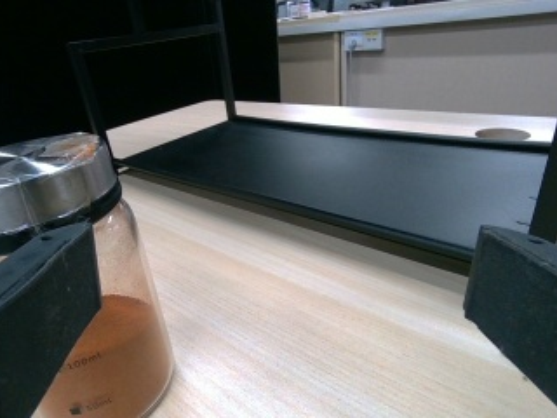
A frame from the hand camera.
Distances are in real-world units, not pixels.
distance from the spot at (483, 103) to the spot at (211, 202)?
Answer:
1495 mm
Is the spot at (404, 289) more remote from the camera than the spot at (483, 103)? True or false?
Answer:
false
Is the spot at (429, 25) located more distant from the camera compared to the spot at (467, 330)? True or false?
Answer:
true
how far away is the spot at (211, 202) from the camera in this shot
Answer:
327 mm
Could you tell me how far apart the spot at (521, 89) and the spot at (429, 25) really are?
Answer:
403 mm
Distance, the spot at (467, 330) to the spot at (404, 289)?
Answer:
36 mm
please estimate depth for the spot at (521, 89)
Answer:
1426 mm
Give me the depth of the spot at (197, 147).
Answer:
441 mm
